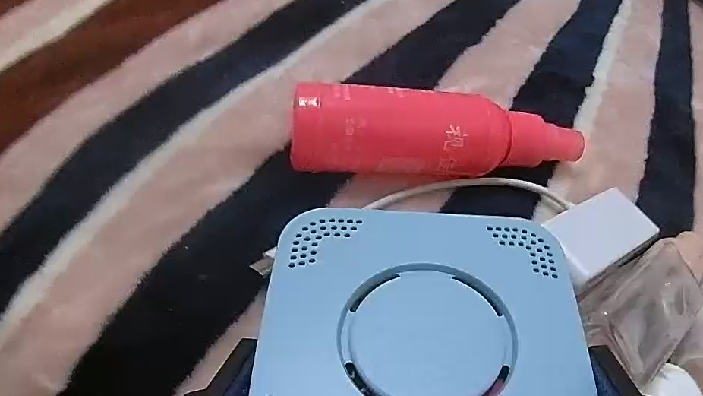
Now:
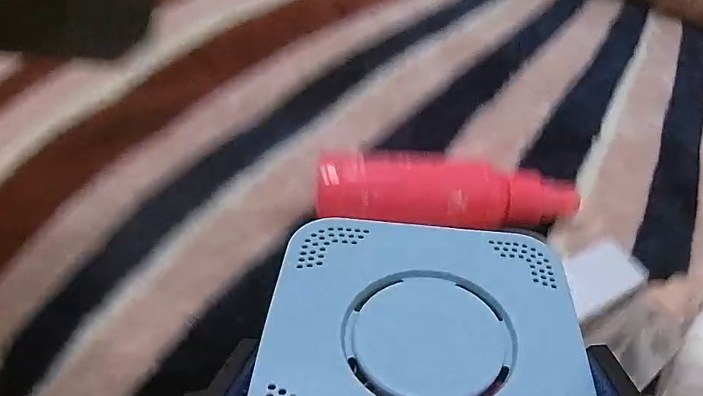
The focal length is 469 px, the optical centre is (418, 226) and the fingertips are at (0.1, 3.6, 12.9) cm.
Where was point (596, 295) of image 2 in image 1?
[608, 247]
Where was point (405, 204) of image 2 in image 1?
[396, 137]
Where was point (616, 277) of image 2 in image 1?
[627, 229]
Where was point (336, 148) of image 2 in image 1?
[314, 82]
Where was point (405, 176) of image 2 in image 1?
[396, 106]
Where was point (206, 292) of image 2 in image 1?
[161, 243]
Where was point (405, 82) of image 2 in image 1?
[385, 18]
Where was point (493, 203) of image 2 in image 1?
[493, 140]
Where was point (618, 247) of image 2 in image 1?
[625, 197]
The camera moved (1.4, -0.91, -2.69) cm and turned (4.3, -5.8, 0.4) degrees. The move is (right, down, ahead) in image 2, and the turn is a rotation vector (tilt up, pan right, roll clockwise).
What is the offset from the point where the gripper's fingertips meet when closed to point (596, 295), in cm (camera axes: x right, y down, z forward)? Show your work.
In image 1: (608, 247)
Lens distortion: small
Corrected for the turn = (608, 247) rotated by (-4.3, 5.8, -0.4) degrees = (668, 283)
Parallax in x = 668 - 596 = 72 px
Pixels from centre = 668 - 418 = 250 px
Depth = (focal length * move right - pixels from centre * move ahead) / parallax = (469 * 1.4 - 250 * (-2.69)) / 72 = (656.6 - (-672.5)) / 72 = 1329.1 / 72 = 18.5 cm
Right of the camera ~ 7.4 cm
Down from the camera ~ 2.9 cm
From the fingertips = (right, down, depth) - fingertips = (7.4, 2.9, 18.5) - (0.1, 3.6, 12.9) = (7.3, -0.7, 5.6) cm
Between the fingers? no
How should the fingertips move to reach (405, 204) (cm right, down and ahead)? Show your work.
In image 1: (396, 137)
Lens distortion: small
Corrected for the turn = (396, 137) rotated by (-4.3, 5.8, -0.4) degrees = (443, 173)
Parallax in x = 443 - 405 = 38 px
Pixels from centre = 443 - 418 = 25 px
Depth = (focal length * move right - pixels from centre * move ahead) / parallax = (469 * 1.4 - 25 * (-2.69)) / 38 = (656.6 - (-67.25)) / 38 = 723.85 / 38 = 19.0 cm
Right of the camera = (x - centre x) * depth / focal length = (405 - 418) * 19.0 / 469 = -0.5 cm
Down from the camera = (y - centre y) * depth / focal length = (204 - 226) * 19.0 / 469 = -0.9 cm
From the fingertips = (right, down, depth) - fingertips = (-0.5, -0.9, 19.0) - (0.1, 3.6, 12.9) = (-0.6, -4.5, 6.1) cm
Between the fingers? no
